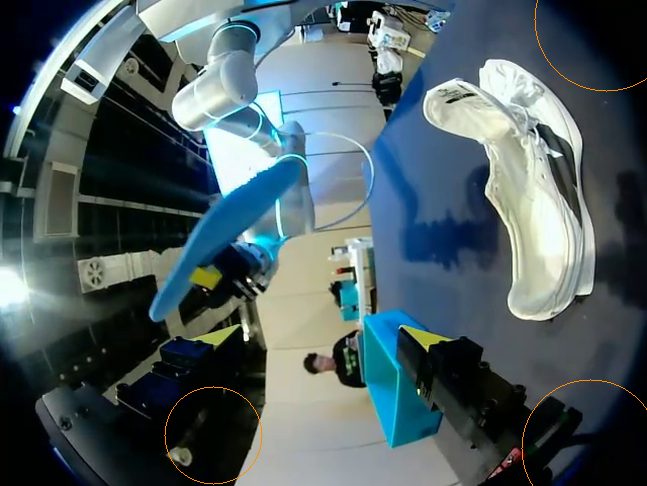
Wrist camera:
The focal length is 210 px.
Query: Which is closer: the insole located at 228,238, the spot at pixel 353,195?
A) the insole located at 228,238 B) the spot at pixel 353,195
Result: A)
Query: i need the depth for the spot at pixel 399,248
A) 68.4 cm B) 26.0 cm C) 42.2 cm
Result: A)
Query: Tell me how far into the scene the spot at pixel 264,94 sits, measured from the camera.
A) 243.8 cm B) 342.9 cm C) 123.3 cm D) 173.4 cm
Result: C)
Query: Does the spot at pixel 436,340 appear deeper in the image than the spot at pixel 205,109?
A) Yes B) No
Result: B)
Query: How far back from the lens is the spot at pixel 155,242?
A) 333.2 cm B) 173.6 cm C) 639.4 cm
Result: A)
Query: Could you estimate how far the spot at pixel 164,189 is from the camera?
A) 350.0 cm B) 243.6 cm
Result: A)
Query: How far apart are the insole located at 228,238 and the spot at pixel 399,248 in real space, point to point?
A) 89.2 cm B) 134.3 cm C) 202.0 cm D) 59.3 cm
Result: D)
